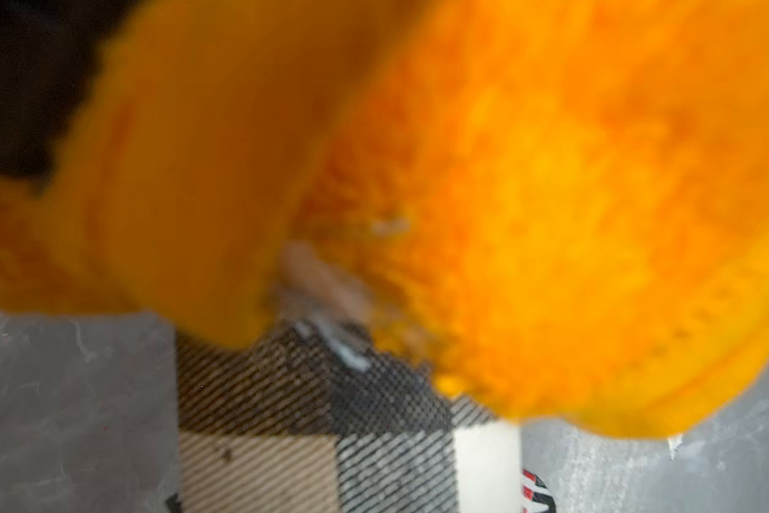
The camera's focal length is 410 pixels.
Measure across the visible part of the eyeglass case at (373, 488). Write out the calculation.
Real size ≈ 6.0 cm
Opposite edges: (179, 493), (521, 485)
Size in pixels = √((521 − 179)² + (493 − 485)²) = 342 px
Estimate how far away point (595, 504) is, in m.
0.20
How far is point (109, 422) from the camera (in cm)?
23.4
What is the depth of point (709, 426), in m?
0.21
